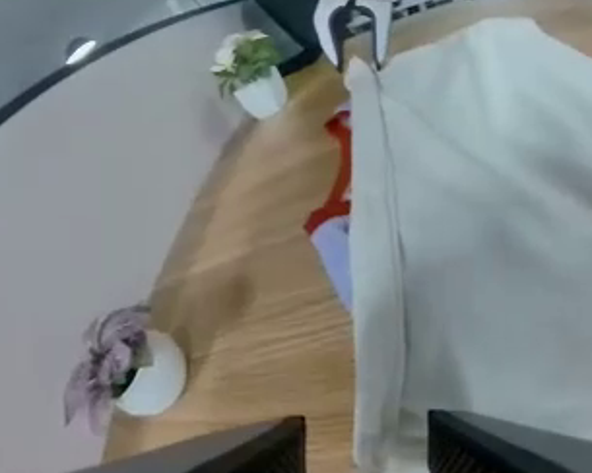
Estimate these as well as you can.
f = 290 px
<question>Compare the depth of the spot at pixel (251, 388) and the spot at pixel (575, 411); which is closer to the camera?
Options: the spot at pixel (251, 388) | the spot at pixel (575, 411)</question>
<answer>the spot at pixel (575, 411)</answer>
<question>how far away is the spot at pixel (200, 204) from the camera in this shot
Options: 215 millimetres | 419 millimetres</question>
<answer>419 millimetres</answer>
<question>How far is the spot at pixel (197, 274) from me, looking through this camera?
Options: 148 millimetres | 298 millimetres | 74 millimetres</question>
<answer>298 millimetres</answer>
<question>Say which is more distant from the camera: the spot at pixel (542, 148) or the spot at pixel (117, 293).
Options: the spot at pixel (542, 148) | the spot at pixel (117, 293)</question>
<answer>the spot at pixel (117, 293)</answer>
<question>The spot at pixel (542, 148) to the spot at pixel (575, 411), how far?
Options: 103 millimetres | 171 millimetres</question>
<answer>171 millimetres</answer>
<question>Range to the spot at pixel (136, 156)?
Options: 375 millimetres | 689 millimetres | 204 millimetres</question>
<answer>375 millimetres</answer>
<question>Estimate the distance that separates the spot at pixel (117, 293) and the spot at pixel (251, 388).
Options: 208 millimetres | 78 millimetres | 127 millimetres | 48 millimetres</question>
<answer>208 millimetres</answer>
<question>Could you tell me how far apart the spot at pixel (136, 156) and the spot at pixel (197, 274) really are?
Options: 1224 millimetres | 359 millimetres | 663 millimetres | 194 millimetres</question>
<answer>194 millimetres</answer>
